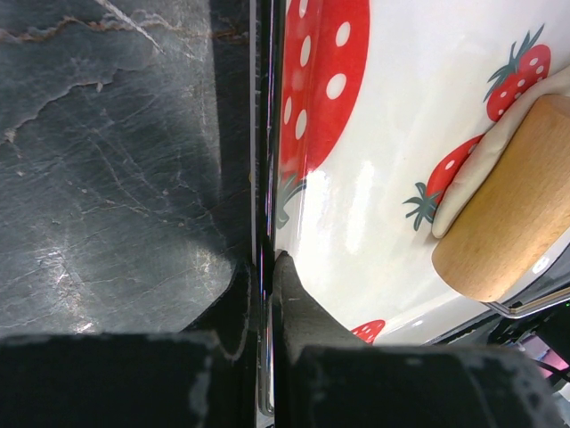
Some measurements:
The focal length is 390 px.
The real-world distance between the dough at pixel (x=504, y=134) and the roller drum at pixel (x=539, y=197) is approximately three centimetres.
The camera depth at the roller drum at pixel (x=539, y=197) is sixteen centimetres.
Between the dough at pixel (x=504, y=134) and point (x=475, y=350), the one that comes first in depth is point (x=475, y=350).
Of the two, point (x=543, y=234) and point (x=260, y=27), the farther is point (x=543, y=234).
